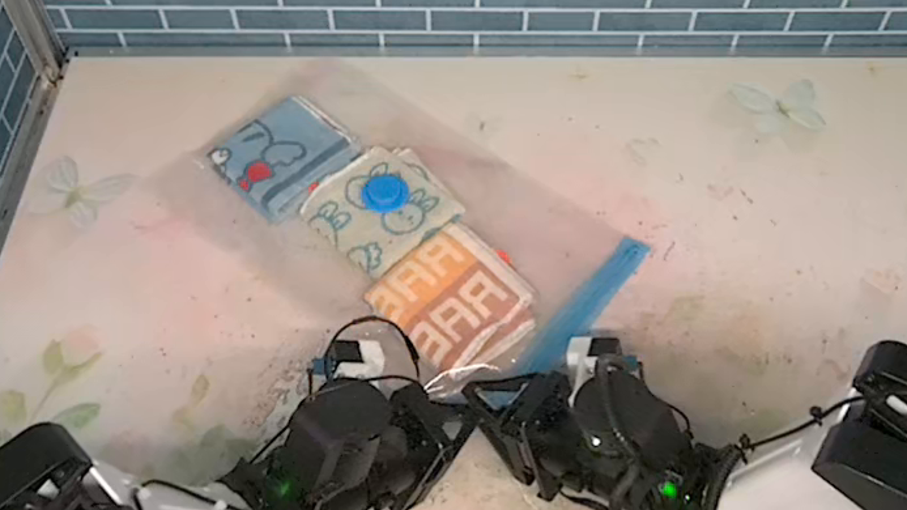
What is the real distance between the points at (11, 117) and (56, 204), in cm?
18.4
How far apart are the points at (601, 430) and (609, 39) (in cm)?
66.1
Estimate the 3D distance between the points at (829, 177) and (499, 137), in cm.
38.9
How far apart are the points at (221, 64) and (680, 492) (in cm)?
78.7
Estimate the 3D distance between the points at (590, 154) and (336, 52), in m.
0.355
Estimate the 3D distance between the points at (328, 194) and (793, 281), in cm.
51.3
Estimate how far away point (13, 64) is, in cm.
120.8
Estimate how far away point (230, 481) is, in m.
0.681
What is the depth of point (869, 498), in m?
0.508
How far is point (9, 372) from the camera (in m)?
0.960
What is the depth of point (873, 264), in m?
1.039
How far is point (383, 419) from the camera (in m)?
0.700
